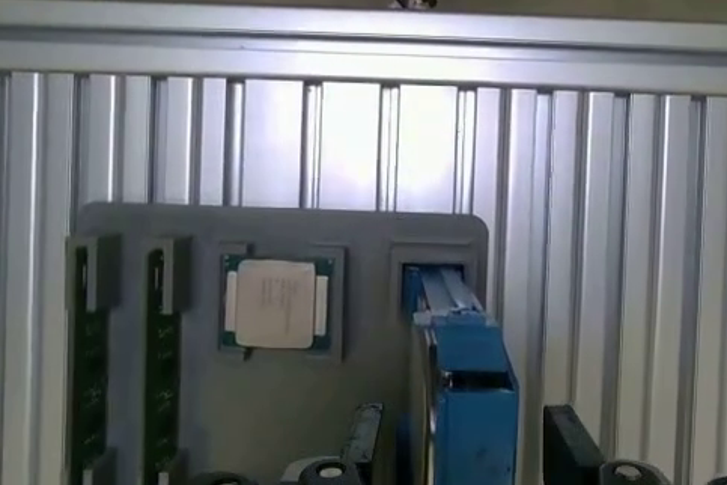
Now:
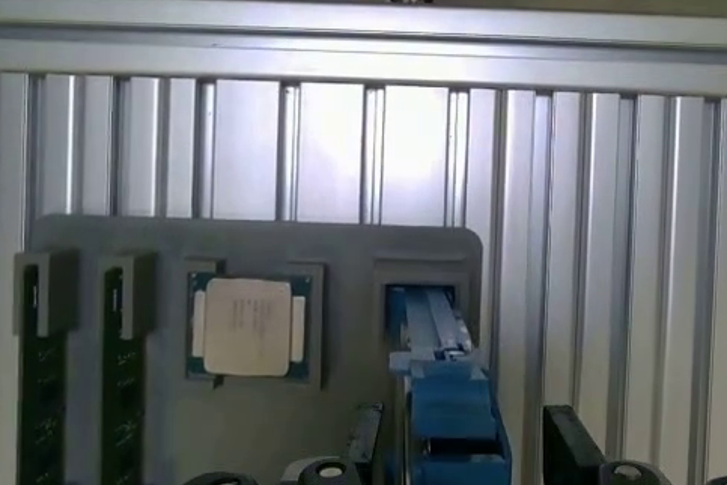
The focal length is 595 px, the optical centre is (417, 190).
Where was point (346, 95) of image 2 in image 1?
[364, 93]
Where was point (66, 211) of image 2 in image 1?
[108, 199]
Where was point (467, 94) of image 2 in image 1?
[474, 92]
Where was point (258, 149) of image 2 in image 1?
[283, 143]
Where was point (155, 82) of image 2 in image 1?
[189, 81]
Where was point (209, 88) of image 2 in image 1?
[238, 86]
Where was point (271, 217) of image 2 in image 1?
[295, 205]
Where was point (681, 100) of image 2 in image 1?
[669, 98]
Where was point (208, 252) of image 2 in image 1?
[239, 236]
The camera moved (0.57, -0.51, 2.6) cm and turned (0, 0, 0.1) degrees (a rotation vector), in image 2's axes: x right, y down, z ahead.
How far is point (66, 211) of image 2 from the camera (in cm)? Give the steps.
Same point in image 1: (108, 199)
Lens distortion: small
Corrected for the turn = (108, 199) rotated by (0, 0, -0.1) degrees = (108, 200)
Parallax in x = 108 - 66 = 42 px
Pixels from centre = 108 - 417 = -309 px
Depth = (focal length · move right - pixels from centre · move ahead) / parallax = (595 · 0.57 - (-309) · 2.6) / 42 = (339.15 - (-803.4)) / 42 = 1142.55 / 42 = 27.2 cm
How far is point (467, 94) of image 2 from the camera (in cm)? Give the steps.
Same point in image 1: (474, 92)
Lens distortion: small
Corrected for the turn = (474, 92) rotated by (0, 0, -0.1) degrees = (474, 92)
Parallax in x = 474 - 467 = 7 px, too small to triangulate
Depth by eye ≈ 27.8 cm
